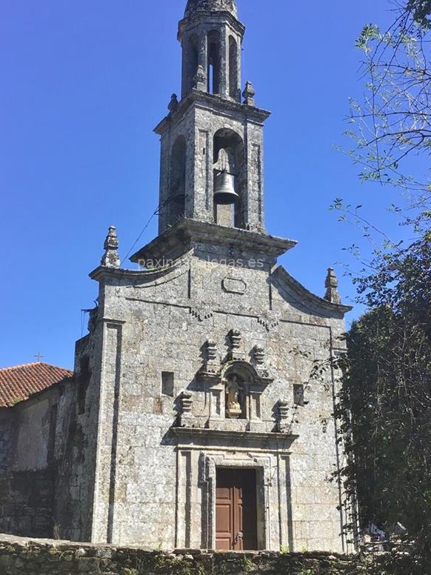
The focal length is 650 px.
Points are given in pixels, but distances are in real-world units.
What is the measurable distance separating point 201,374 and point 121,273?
305 cm

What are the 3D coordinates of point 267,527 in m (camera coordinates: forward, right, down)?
(15.15, 1.18, 5.45)

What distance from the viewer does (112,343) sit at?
49.0 ft

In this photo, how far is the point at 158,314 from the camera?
1561 cm

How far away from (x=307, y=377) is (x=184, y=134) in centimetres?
733

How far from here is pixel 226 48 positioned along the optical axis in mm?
18410

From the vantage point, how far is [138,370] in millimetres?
14990

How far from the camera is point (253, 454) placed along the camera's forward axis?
15.6 m

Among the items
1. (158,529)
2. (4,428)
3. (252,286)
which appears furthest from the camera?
(4,428)

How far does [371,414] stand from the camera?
345 inches

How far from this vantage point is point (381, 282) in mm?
8783

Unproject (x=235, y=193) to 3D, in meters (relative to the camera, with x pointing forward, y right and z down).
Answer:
(17.56, 0.55, -2.53)

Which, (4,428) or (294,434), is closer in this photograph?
(294,434)

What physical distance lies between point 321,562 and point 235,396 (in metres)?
6.39

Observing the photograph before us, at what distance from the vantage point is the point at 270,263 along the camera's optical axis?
57.6ft

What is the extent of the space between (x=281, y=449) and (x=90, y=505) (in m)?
4.81

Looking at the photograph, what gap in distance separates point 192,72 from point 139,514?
1195cm

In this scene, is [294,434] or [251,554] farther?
[294,434]

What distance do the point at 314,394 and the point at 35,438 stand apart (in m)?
7.79

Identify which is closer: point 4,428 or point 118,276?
point 118,276

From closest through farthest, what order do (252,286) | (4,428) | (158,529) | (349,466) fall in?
1. (349,466)
2. (158,529)
3. (252,286)
4. (4,428)

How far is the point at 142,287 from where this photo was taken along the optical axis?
51.1 feet

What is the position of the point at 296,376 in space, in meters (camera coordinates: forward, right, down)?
(16.85, 2.07, 2.27)
